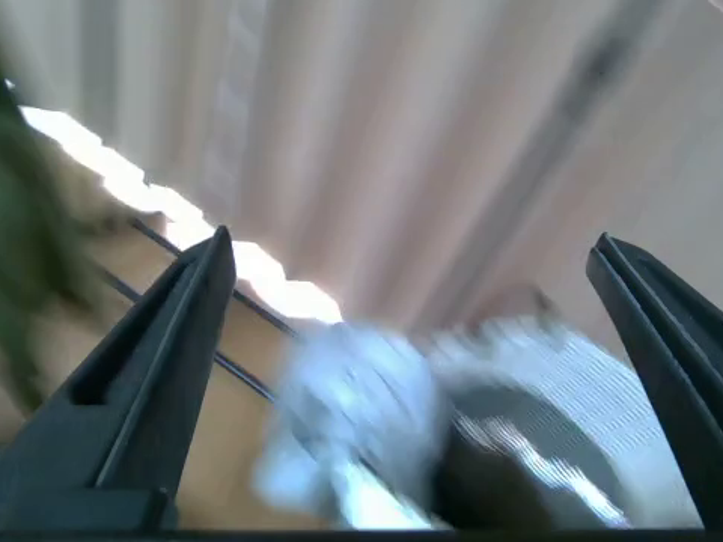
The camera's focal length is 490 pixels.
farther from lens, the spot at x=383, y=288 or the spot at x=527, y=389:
the spot at x=383, y=288
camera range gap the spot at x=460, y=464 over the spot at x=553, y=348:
194 mm
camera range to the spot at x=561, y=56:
705 mm
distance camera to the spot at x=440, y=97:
764 mm
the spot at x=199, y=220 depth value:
1214 mm
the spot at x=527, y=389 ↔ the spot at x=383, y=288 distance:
381 mm
